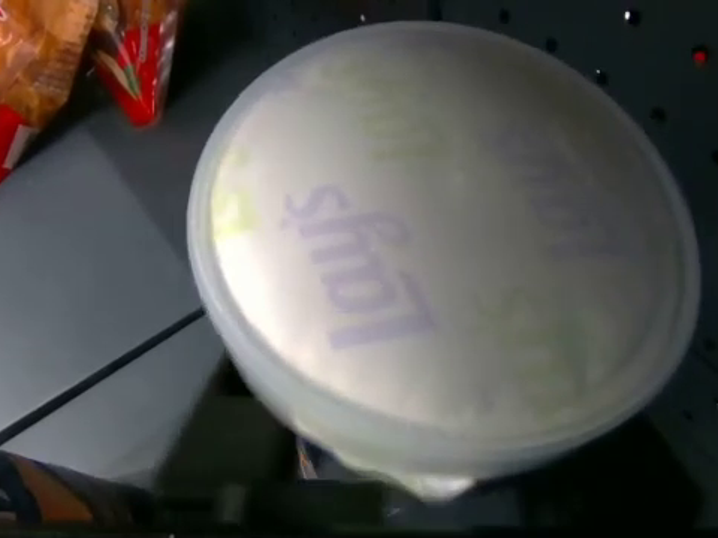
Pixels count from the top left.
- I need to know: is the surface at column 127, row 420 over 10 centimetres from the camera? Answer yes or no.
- Yes
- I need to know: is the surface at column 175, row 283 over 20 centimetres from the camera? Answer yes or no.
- Yes
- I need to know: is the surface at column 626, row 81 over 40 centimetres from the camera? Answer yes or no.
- No
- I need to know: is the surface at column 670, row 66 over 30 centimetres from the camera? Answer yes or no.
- No
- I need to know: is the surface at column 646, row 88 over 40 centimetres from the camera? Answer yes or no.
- No
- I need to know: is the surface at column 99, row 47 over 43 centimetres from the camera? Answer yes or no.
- No
